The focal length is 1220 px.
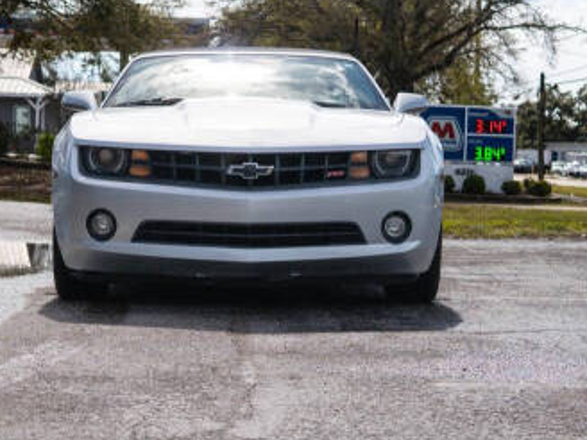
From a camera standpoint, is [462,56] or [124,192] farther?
[462,56]

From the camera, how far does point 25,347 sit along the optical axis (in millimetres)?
5419

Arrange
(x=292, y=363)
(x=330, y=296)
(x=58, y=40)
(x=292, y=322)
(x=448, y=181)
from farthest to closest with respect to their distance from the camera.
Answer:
(x=448, y=181), (x=58, y=40), (x=330, y=296), (x=292, y=322), (x=292, y=363)

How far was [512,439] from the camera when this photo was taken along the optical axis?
3911 mm

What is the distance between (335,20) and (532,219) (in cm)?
2393

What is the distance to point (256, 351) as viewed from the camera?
17.9 feet

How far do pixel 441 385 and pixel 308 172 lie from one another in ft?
6.90

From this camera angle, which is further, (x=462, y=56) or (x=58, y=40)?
(x=462, y=56)

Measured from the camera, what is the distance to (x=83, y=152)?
669 centimetres

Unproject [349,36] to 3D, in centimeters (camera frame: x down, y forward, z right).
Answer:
(-636, 4211, 195)

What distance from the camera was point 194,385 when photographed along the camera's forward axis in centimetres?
464

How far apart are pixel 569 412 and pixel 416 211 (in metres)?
2.47

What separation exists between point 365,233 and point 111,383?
2297mm

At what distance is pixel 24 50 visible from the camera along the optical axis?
3049cm

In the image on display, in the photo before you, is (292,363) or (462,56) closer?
(292,363)

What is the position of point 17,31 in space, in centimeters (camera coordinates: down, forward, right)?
(-459, 2932, -673)

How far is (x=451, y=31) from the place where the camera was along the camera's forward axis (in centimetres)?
4355

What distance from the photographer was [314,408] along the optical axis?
4284 millimetres

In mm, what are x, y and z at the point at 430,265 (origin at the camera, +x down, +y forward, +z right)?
(259, 6955, 778)

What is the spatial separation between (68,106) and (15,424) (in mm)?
4085

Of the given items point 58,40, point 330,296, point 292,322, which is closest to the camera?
point 292,322

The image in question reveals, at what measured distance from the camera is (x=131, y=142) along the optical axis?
655cm

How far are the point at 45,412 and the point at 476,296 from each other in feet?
13.4
